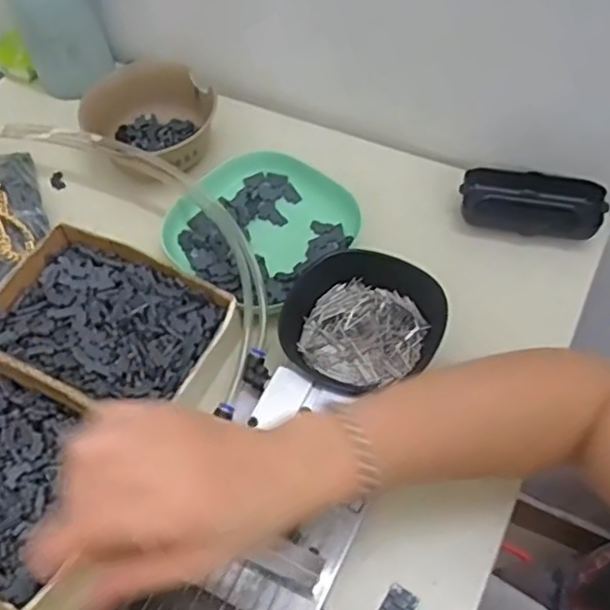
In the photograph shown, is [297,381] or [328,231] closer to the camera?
[297,381]

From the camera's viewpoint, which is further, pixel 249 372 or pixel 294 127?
pixel 294 127

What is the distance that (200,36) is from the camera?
0.635 metres

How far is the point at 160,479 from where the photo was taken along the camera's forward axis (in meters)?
0.266

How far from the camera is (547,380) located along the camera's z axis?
1.223ft

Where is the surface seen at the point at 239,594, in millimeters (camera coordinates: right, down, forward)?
(-40, 176, 388)

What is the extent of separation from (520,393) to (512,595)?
0.320 m

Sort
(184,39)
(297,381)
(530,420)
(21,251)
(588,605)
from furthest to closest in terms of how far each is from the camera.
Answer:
(588,605)
(184,39)
(21,251)
(297,381)
(530,420)

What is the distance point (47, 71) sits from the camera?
0.637 m

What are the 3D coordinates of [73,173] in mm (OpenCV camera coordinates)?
(-208, -117, 604)

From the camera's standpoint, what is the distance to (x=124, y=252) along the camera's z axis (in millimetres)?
505

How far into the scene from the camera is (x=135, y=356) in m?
0.461

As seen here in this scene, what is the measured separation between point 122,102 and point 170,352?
252 millimetres

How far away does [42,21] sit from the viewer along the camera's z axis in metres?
0.606

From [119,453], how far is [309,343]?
216mm

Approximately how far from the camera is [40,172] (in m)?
0.612

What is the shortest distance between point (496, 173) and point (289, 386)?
257 millimetres

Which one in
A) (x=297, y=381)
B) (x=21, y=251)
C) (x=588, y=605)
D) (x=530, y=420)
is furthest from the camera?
(x=588, y=605)

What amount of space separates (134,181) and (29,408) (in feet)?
0.778

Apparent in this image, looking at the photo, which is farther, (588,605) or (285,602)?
(588,605)

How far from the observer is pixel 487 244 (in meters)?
0.538

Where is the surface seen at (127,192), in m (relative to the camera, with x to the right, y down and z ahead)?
(-0.155, -0.097, 0.585)
